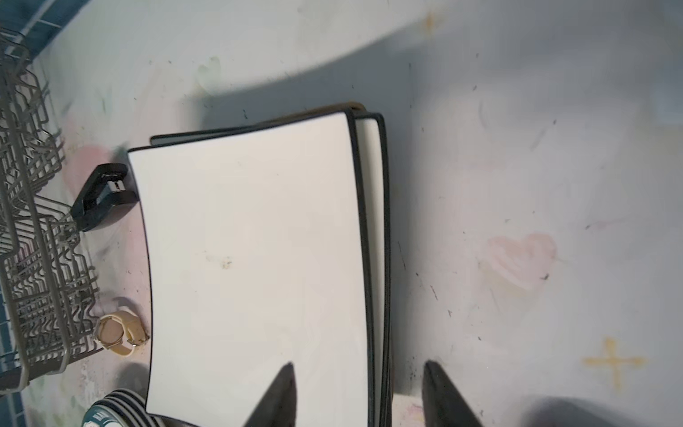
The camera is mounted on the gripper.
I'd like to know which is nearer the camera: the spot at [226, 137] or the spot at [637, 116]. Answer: The spot at [637, 116]
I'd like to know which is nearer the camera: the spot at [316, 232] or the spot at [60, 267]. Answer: The spot at [316, 232]
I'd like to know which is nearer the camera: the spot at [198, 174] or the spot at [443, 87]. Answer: The spot at [443, 87]
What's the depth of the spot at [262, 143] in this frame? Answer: 19.8 centimeters
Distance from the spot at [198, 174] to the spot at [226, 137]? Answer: 4.5 centimeters
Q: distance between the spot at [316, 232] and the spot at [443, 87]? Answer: 11.7 centimeters
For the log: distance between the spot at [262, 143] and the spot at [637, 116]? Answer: 20.6 centimeters
